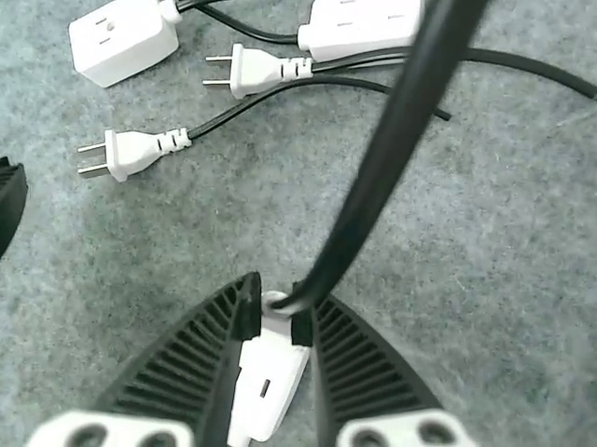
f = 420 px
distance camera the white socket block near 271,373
6.4 inches
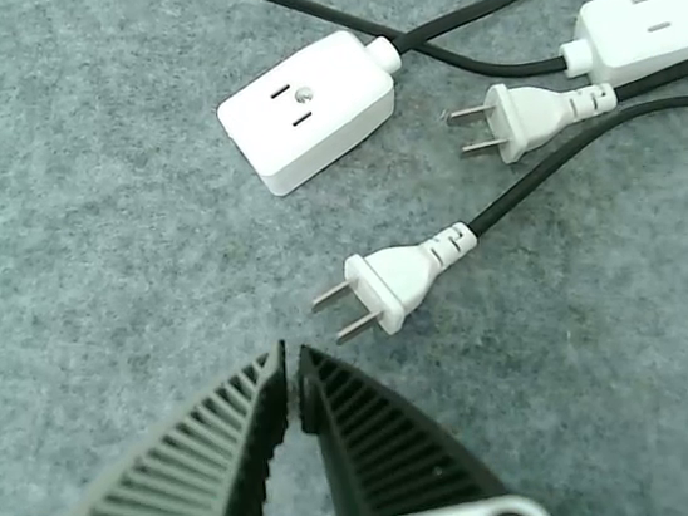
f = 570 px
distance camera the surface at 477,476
3.3 inches
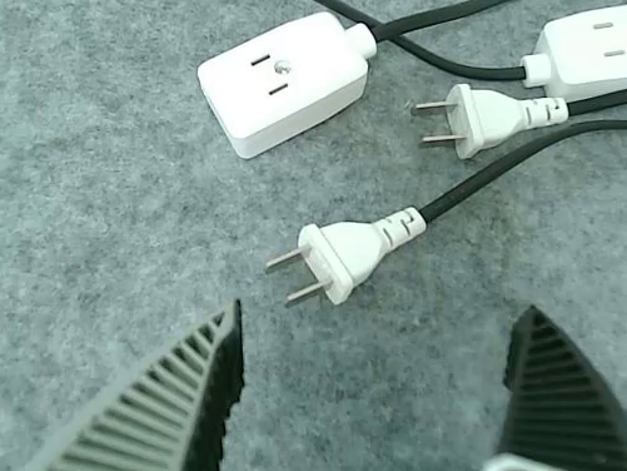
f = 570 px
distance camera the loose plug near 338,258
5.9 inches
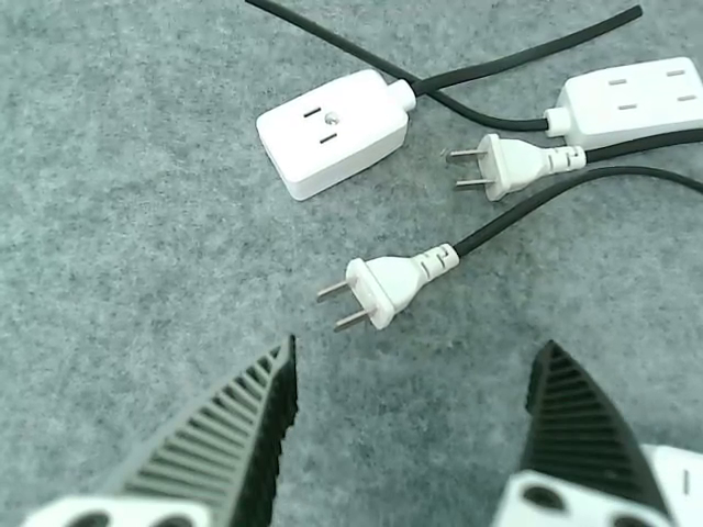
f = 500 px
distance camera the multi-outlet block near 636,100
6.6 inches
